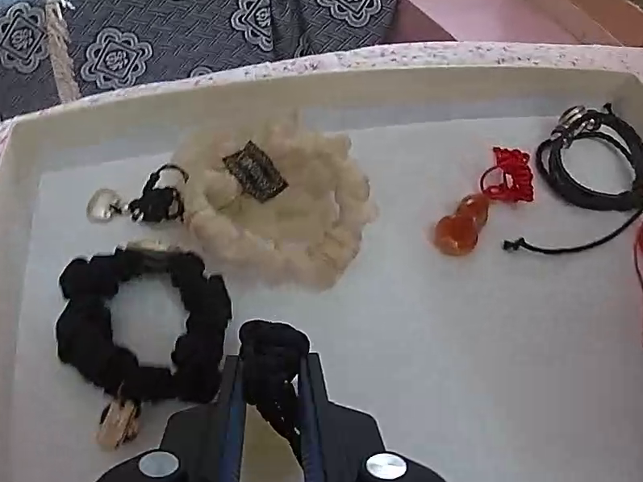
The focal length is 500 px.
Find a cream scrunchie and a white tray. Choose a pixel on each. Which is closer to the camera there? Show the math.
Cream scrunchie: at (303, 234), depth ≈ 18.3 cm
White tray: at (528, 380), depth ≈ 15.8 cm
Compare the depths: 15.8 < 18.3
Answer: white tray
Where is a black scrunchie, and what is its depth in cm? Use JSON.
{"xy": [89, 282], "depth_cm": 16.6}
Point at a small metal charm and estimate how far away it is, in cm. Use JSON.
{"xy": [106, 205], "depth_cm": 20.5}
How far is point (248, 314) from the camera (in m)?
0.176
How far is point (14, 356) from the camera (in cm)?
16.7
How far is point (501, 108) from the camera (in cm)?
23.0
